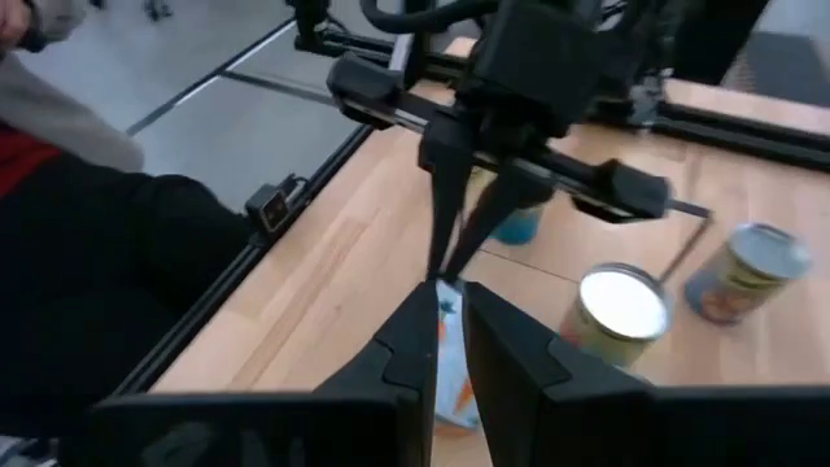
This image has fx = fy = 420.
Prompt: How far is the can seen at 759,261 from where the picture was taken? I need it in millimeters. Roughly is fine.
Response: 398 millimeters.

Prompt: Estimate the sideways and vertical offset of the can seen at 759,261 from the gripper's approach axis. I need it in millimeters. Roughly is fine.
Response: Right: 320 millimeters, down: 109 millimeters.

